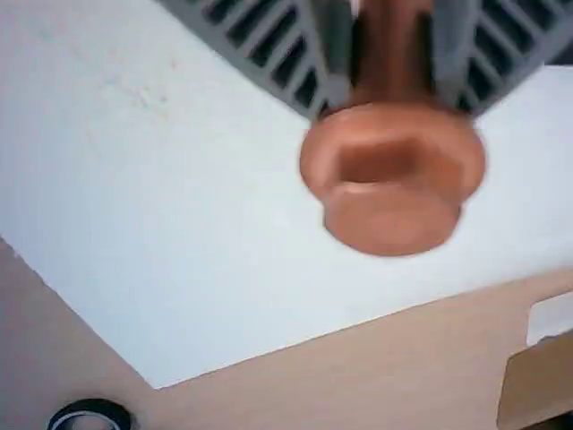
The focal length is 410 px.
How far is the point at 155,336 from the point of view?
24.9 cm

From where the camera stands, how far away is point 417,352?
28.7 centimetres

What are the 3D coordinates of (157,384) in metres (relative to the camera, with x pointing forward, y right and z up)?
(0.236, -0.069, -0.101)

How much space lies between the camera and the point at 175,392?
0.237m

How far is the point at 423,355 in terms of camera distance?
0.942ft

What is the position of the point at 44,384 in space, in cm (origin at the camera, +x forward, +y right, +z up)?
(22.1, -12.6, -9.5)

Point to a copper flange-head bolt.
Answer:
(391,179)

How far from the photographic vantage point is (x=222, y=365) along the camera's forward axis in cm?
25.1

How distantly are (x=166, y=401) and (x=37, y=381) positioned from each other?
70mm

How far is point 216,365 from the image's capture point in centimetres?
25.0

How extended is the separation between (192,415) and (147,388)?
30mm

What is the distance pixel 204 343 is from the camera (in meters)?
0.255

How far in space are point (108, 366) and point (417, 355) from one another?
0.202 m

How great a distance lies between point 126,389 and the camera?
0.757ft

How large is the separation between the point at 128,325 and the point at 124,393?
0.124ft
